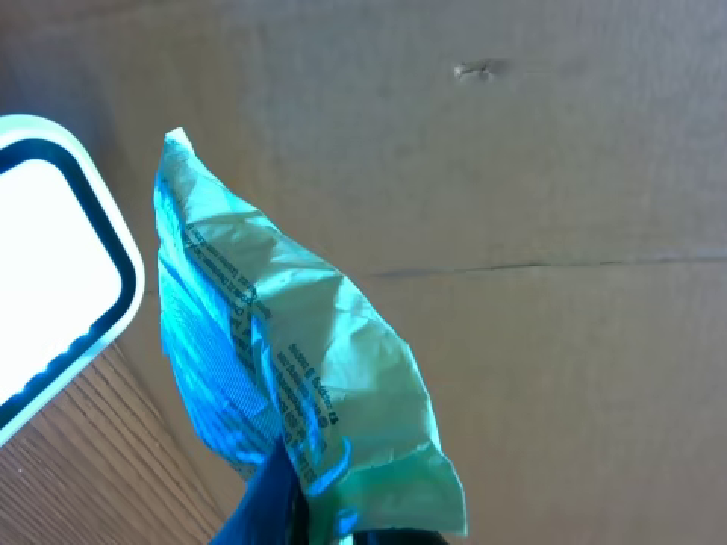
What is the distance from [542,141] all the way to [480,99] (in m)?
0.034

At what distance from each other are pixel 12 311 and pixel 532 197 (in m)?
0.215

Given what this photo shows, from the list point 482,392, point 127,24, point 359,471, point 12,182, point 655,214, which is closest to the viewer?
point 359,471

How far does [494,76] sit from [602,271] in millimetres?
116

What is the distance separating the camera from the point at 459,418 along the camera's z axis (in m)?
0.342

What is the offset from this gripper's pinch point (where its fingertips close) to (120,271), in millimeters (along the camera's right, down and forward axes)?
(-85, -35, 84)

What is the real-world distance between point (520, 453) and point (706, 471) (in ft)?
0.370

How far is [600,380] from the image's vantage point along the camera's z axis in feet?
0.995

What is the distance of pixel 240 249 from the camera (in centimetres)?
9.9

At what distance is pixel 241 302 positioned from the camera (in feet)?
0.300

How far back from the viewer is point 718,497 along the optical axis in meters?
0.343

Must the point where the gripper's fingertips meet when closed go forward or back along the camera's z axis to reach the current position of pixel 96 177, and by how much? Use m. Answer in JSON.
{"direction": "forward", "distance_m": 0.070}

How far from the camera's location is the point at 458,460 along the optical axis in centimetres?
37.2

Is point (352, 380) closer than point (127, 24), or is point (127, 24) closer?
point (352, 380)

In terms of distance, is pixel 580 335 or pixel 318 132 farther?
pixel 580 335

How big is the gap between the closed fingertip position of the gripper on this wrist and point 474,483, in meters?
0.332

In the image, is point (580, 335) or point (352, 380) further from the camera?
point (580, 335)

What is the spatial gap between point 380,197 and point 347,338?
16.8 centimetres

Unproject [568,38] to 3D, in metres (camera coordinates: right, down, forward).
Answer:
(0.079, -0.091, 0.195)

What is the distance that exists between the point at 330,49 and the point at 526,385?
228mm

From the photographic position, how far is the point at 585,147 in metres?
0.220

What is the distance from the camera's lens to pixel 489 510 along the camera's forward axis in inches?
16.00

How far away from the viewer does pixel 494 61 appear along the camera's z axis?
0.666 feet

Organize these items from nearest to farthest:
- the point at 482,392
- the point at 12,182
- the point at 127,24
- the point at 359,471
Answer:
the point at 359,471, the point at 12,182, the point at 127,24, the point at 482,392

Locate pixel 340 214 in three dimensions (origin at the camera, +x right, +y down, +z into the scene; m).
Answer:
(-0.013, -0.030, 0.254)

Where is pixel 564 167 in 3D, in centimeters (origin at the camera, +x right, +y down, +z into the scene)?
(9.0, -4.7, 22.7)

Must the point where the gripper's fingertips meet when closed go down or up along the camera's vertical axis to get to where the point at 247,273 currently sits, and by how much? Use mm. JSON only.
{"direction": "up", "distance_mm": 34}
